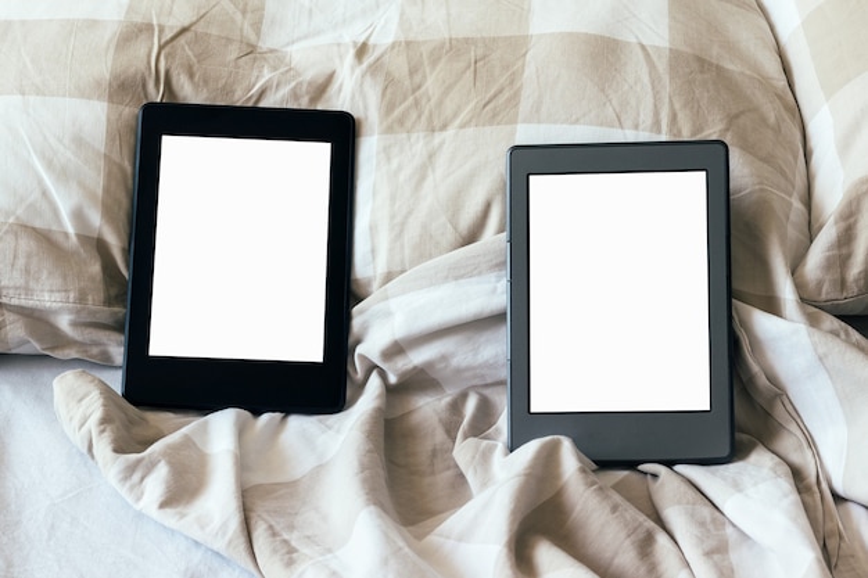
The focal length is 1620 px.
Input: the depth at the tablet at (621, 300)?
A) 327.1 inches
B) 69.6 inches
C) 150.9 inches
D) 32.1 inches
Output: D
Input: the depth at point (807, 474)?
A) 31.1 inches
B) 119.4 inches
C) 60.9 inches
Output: A
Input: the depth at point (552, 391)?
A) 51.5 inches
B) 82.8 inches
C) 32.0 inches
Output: C
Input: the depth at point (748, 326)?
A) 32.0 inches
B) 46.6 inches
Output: A
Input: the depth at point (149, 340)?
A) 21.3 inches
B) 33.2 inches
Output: B
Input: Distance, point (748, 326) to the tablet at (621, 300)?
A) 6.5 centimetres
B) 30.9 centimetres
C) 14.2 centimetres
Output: A
